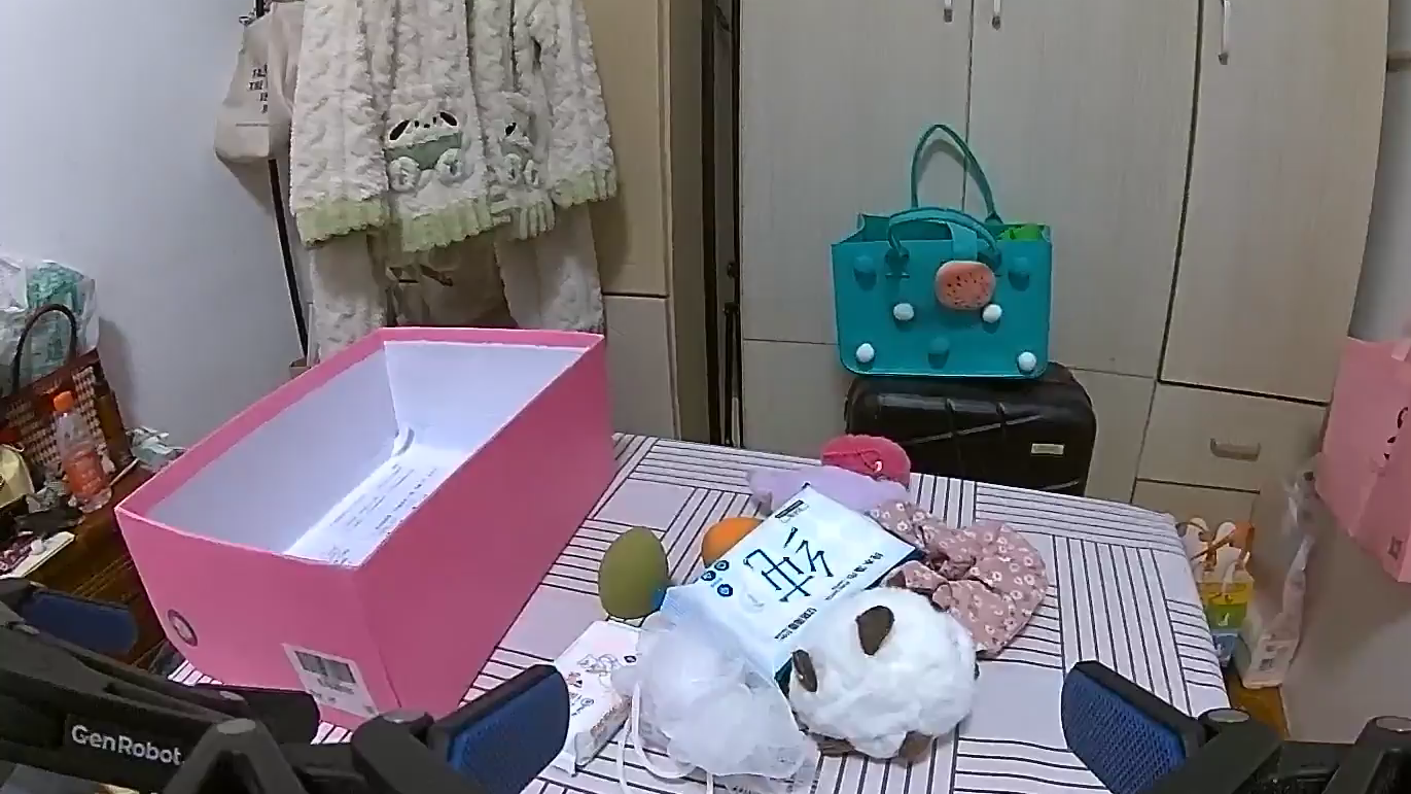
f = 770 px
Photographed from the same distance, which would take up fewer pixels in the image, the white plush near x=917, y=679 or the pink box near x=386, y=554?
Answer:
the white plush
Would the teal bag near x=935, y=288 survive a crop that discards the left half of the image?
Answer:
yes
